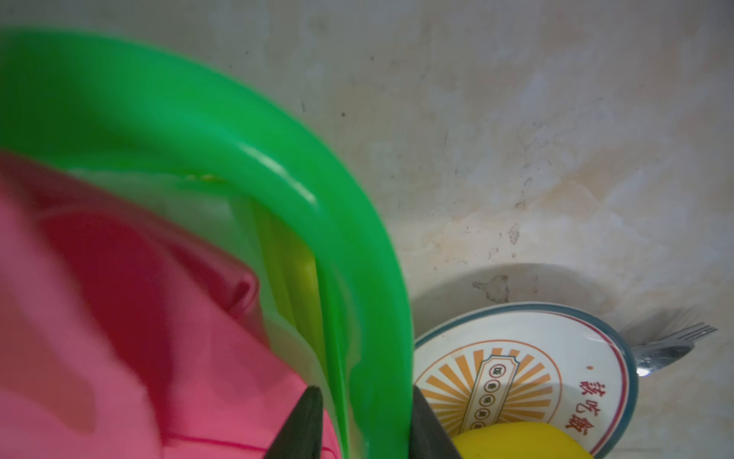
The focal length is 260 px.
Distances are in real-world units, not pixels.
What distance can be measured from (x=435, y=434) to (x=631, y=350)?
0.726 feet

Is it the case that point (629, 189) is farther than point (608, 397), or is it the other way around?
point (608, 397)

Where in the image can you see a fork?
(675, 345)

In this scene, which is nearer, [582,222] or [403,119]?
[403,119]

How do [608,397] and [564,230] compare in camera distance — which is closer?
[564,230]

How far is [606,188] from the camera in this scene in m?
0.148

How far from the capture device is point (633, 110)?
0.133 meters

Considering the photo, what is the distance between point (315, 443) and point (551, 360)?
180 millimetres

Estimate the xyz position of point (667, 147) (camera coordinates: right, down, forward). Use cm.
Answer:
(16.7, -4.8, 14.0)

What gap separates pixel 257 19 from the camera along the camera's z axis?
0.376ft

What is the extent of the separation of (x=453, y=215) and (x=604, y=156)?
86 mm

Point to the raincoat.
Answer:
(119,337)

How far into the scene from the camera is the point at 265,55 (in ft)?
0.392

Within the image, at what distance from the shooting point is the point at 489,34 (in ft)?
0.393

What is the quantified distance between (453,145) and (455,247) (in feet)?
0.182

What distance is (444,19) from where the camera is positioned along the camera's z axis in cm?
11.7

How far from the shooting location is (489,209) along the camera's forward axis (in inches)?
5.89

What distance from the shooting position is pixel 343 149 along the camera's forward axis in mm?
135

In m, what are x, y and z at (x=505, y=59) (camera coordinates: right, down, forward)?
(0.069, -0.081, 0.124)
